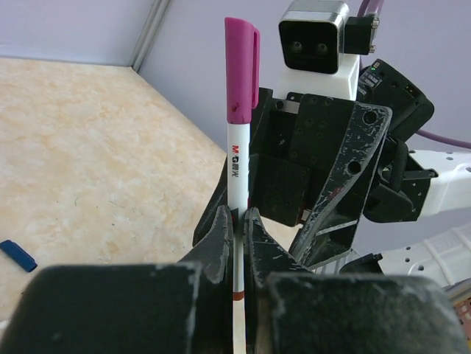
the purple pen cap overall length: 40 millimeters
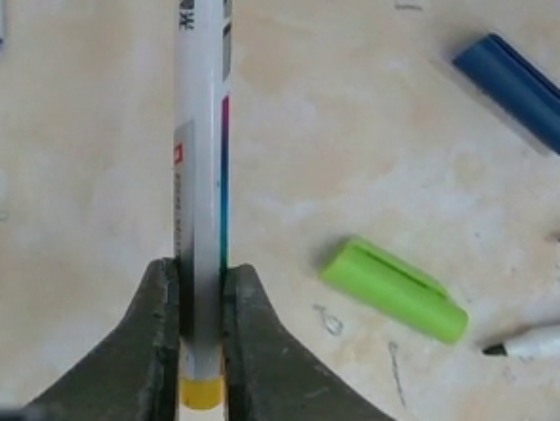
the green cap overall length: 42 millimeters
